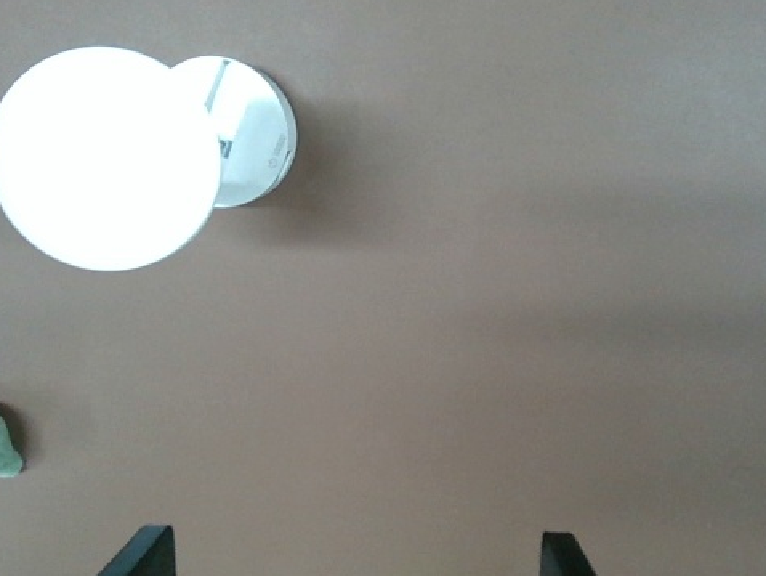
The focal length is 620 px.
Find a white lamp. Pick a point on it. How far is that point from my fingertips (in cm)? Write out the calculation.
Where the fingertips would meet: pixel (358, 567), depth ≈ 16.4 cm
White lamp: pixel (116, 150), depth ≈ 32.0 cm
Forward = object depth - fingertip depth = 32.0 - 16.4 = 15.6 cm
Right of the fingertips ≈ -13.6 cm
Down from the fingertips ≈ -15.7 cm
Straight-line distance = √(forward² + right² + down²) = √(15.6² + (-13.6)² + (-15.7)²) = 26.0 cm
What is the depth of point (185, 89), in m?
0.324
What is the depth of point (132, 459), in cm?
63.3
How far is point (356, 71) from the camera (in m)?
0.512
